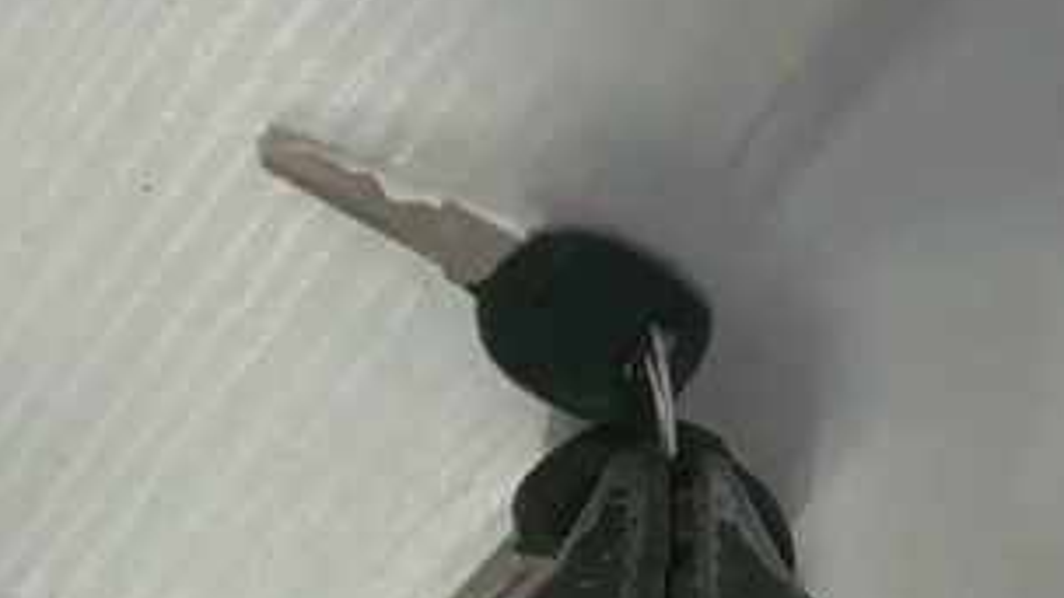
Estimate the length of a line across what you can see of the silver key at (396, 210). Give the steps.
Actual span ≈ 2.9 cm
Edges: (265, 139), (496, 264)
Apparent span = √((496 - 265)² + (264 - 139)²) = 263 px
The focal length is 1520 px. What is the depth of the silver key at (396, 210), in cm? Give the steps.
Distance from the camera = focal length · actual span / apparent span = 1520 · 2.9 / 263 = 16.8 cm
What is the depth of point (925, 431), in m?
0.173
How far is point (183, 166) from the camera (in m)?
0.171
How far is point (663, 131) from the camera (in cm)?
16.5
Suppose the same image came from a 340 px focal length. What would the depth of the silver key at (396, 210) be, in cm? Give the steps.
Distance from the camera = focal length · actual span / apparent span = 340 · 2.9 / 263 = 3.7 cm
